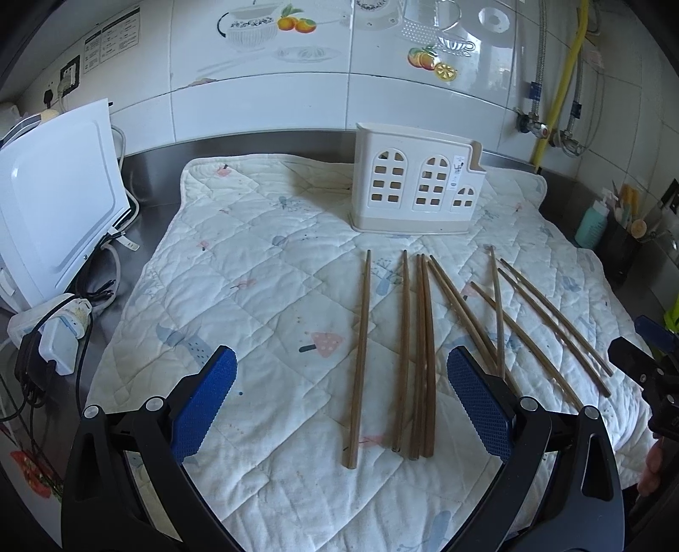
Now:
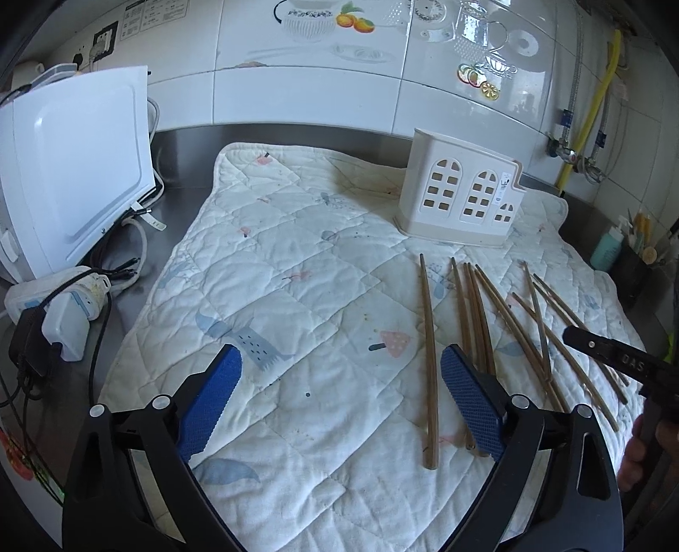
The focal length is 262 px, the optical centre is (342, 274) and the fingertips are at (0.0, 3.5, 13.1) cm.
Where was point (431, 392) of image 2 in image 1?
[356, 391]
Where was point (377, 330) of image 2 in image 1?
[308, 332]
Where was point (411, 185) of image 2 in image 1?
[357, 180]
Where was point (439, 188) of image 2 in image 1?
[384, 181]
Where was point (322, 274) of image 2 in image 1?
[265, 281]
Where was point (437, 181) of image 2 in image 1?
[381, 174]
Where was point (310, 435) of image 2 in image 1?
[240, 429]
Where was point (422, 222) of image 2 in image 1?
[372, 217]
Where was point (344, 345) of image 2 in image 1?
[277, 347]
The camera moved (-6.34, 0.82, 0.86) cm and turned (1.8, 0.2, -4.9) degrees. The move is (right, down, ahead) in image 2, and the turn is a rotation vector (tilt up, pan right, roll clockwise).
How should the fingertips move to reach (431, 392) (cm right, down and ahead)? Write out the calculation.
Match in image 1: (356, 391)
Lens distortion: too large to triangulate
Depth by eye ~ 17.4 cm
Right of the camera ~ 6.7 cm
Down from the camera ~ 8.8 cm
Offset = (right, down, depth) - fingertips = (6.7, 8.8, 17.4) - (0.0, 3.5, 13.1) = (6.7, 5.3, 4.3) cm
Would the fingertips close on that exact spot? no
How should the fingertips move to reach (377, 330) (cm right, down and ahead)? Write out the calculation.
Match in image 1: (308, 332)
Lens distortion: small
Corrected for the turn = (308, 332) rotated by (-1.8, -0.2, 4.9) degrees = (302, 338)
Parallax in x = 302 - 377 = -75 px
Pixels from centre = 302 - 342 = -40 px
Depth = (focal length * move right - pixels from centre * move ahead) / parallax = (262 * (-6.34) - (-40) * 0.86) / (-75) = (-1661.08 - (-34.4)) / (-75) = -1626.68 / (-75) = 21.7 cm
Right of the camera = (x - centre x) * depth / focal length = (377 - 342) * 21.7 / 262 = 2.9 cm
Down from the camera = (y - centre y) * depth / focal length = (330 - 274) * 21.7 / 262 = 4.6 cm
Offset = (right, down, depth) - fingertips = (2.9, 4.6, 21.7) - (0.0, 3.5, 13.1) = (2.9, 1.1, 8.6) cm
Would the fingertips close on that exact spot? no
